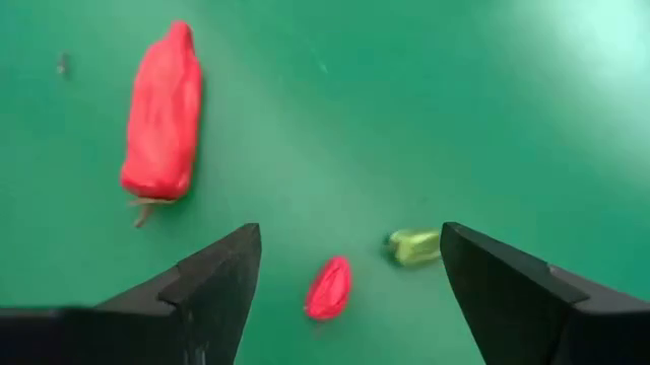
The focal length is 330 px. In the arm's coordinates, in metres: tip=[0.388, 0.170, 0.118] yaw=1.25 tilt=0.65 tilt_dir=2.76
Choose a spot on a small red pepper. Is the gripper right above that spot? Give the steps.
Small red pepper: at (329, 287)
Spot straight below the gripper: (330, 260)
Error right in the image ≈ -0.001 m
Error up in the image ≈ -0.018 m
Image right, in the arm's axes = (cos(yaw), sin(yaw)) = (cos(1.25), sin(1.25)) = (0.315, 0.949)
Image up, in the arm's axes = (-sin(yaw), cos(yaw)) = (-0.949, 0.315)
Move = error right × image right + error up × image up = -0.001 × (0.315, 0.949) + (-0.018) × (-0.949, 0.315) = (0.017, -0.007) m
Target = tip + move = (0.388, 0.170) + (0.017, -0.007) = (0.405, 0.163) m
Distance to move = √(0.017² + (-0.007)²) = 0.018 m
Lined up (within 0.02 m)? 0.018 < 0.02, so yes
